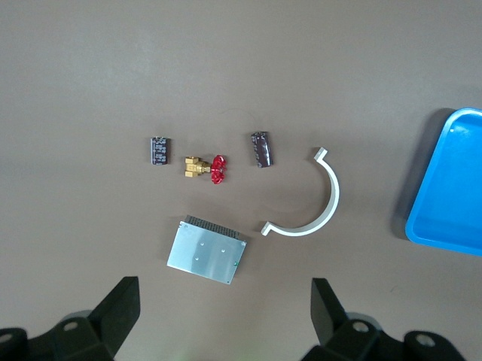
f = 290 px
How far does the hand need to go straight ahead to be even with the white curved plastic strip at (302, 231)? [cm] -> 39.4 cm
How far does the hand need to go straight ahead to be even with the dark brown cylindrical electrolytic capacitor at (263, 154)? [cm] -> 36.3 cm
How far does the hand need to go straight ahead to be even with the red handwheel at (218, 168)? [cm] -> 35.1 cm
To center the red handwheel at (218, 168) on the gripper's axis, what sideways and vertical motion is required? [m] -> Left: 0.033 m, up: 0.058 m
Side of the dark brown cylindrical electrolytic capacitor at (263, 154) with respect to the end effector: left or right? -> Right
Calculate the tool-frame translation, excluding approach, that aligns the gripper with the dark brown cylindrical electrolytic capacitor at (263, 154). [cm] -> Right: 4.6 cm, up: 8.3 cm
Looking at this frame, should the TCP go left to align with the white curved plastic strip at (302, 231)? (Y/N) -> N
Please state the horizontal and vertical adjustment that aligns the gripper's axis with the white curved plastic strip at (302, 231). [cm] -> Right: 12.3 cm, down: 6.4 cm
